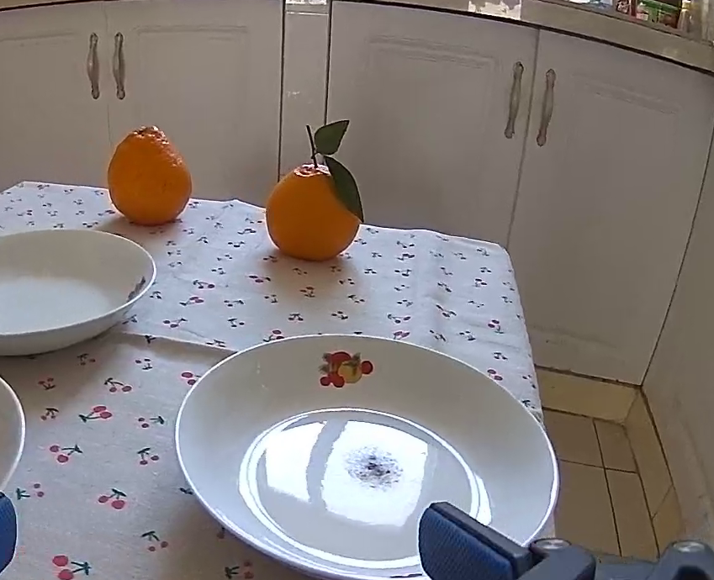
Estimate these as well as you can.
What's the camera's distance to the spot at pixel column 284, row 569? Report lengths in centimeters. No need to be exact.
24 centimeters, roughly.
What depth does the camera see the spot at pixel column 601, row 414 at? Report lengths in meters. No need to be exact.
The camera is 1.32 meters from the spot at pixel column 601, row 414.
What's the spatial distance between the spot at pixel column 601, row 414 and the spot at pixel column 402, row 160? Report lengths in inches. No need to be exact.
About 28 inches, straight-line.
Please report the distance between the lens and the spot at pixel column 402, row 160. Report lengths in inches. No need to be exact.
The depth is 46 inches.
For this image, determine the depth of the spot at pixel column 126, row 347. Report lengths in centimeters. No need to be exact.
Estimated at 38 centimeters.
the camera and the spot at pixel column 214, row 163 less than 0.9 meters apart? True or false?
false
